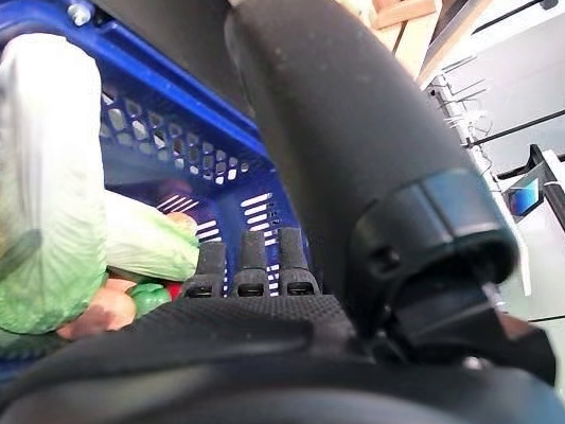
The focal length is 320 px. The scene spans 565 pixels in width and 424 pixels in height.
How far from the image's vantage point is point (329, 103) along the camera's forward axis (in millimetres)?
64

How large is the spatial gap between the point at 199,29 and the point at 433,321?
1.744 feet

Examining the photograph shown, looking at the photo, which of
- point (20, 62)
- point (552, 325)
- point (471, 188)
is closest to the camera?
point (471, 188)

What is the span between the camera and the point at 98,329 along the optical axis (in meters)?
0.368

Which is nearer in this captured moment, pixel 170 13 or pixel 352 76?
pixel 352 76

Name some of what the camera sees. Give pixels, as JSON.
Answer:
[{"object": "basket", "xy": [195, 160]}]

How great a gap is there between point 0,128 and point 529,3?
160.3 cm

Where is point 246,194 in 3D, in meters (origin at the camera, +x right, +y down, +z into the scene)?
(-0.060, -0.030, 0.533)

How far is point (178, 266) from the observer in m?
0.452

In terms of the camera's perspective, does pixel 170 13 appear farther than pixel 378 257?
Yes

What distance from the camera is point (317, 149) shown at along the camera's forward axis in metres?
0.063

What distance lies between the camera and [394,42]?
648 mm

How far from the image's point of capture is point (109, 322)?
37.8 centimetres

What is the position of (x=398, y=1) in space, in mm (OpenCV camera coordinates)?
(236, -432, 646)

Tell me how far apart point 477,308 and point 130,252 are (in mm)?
419

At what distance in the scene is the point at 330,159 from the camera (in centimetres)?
6.1

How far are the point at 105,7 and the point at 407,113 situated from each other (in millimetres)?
307

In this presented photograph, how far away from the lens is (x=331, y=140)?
0.062 m
